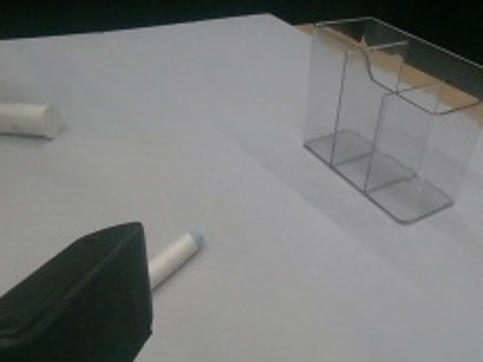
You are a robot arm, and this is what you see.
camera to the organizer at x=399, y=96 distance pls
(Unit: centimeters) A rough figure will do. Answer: 29 cm.
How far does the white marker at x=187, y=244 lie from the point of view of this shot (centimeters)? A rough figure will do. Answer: 27 cm.
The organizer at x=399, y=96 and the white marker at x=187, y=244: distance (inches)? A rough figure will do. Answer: 6 in.
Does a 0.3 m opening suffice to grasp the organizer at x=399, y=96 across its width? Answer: Yes.
